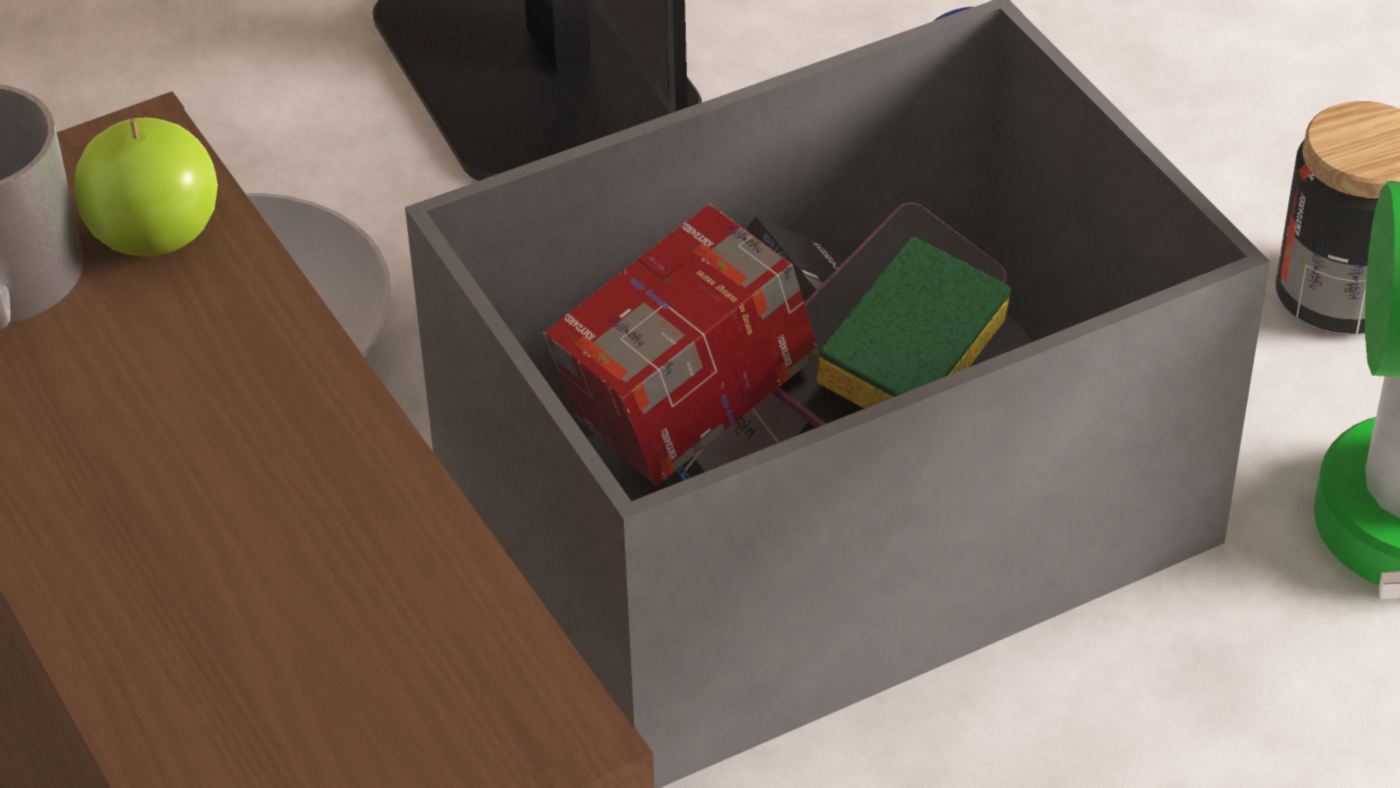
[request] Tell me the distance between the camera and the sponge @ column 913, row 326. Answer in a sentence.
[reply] The photo places the sponge @ column 913, row 326 at a depth of 157 cm.
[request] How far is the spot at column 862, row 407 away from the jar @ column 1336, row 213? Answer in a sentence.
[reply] The straight-line distance between the spot at column 862, row 407 and the jar @ column 1336, row 213 is 35 cm.
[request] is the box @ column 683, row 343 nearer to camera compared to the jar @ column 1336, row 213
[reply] yes
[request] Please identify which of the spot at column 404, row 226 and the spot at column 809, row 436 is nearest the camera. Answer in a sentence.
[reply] Of the spot at column 404, row 226 and the spot at column 809, row 436, the camera is closer to the spot at column 809, row 436.
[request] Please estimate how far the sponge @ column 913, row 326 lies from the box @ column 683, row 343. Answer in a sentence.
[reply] The vector from the sponge @ column 913, row 326 to the box @ column 683, row 343 has a length of 13 cm.
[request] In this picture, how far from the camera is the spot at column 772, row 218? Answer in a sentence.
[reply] The camera sees the spot at column 772, row 218 at a depth of 173 cm.
